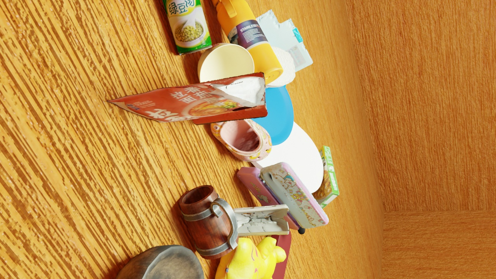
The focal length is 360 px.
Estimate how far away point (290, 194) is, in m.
0.812
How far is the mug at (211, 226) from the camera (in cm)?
63.1
